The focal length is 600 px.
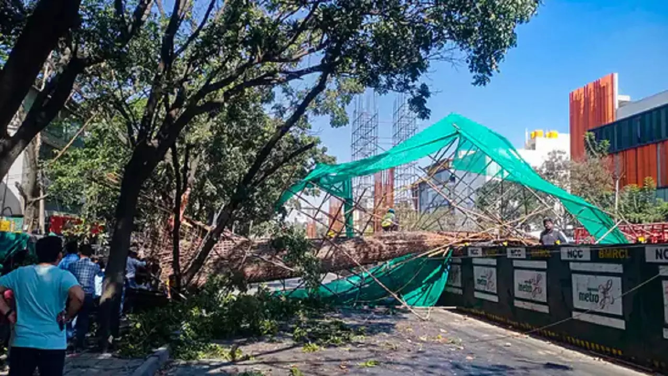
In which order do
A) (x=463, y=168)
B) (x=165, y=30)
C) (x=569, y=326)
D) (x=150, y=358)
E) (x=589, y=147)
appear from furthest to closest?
(x=589, y=147), (x=463, y=168), (x=165, y=30), (x=569, y=326), (x=150, y=358)

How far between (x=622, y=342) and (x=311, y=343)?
4983mm

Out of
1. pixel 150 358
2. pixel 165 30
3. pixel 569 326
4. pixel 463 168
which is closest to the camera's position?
pixel 150 358

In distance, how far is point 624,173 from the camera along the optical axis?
4238 centimetres

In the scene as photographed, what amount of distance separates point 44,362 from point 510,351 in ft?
25.6

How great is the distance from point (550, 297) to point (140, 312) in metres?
8.87

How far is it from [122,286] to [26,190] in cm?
1345

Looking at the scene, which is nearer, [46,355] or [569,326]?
[46,355]

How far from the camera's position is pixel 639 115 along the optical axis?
138 ft

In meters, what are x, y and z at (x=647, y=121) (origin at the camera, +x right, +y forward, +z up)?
(21.42, 41.25, 4.55)

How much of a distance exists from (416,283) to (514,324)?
4.71 metres

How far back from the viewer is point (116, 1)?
31.1ft

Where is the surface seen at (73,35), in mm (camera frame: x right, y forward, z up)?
(-3893, 9031, 2284)

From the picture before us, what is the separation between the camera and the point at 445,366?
29.4ft

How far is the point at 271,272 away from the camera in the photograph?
15.4m

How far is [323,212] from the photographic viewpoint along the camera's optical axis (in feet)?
52.3

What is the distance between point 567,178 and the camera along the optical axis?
3738 centimetres

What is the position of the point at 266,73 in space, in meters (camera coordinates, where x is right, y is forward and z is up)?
(-1.25, 11.29, 2.13)

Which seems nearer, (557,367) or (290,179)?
(557,367)

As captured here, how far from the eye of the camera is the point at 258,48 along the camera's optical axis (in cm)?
1063

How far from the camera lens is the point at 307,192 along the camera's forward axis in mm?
17328

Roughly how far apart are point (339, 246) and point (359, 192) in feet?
25.4

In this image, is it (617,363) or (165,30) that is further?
(165,30)
